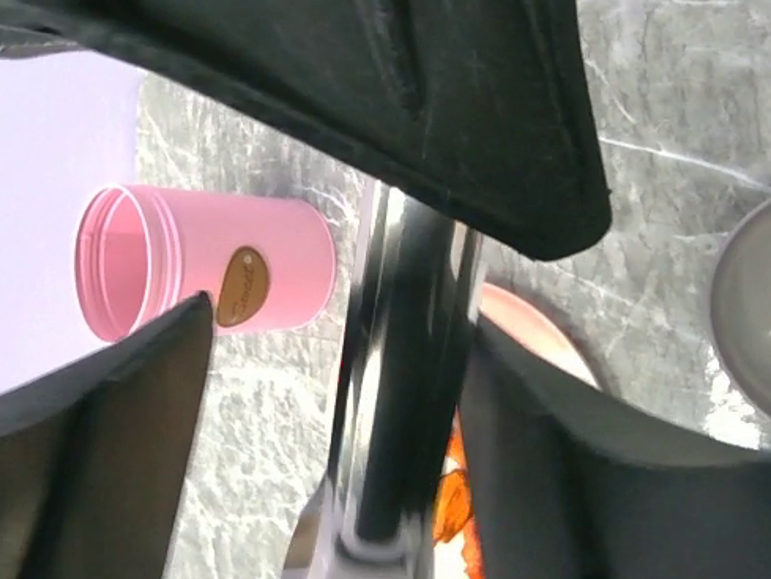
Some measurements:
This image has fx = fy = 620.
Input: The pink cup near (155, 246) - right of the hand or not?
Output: Nope.
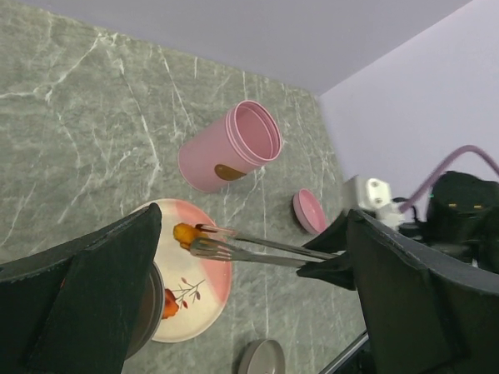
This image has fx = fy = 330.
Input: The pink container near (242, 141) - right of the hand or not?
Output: Nope.
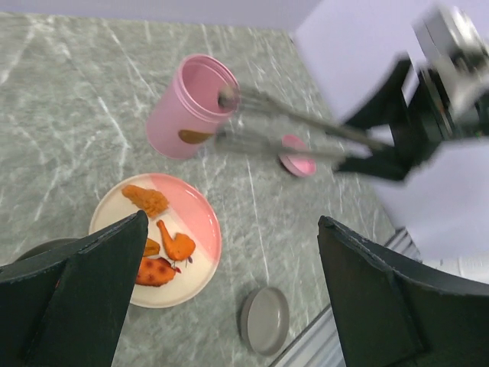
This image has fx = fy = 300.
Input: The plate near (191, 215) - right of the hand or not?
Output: Nope.
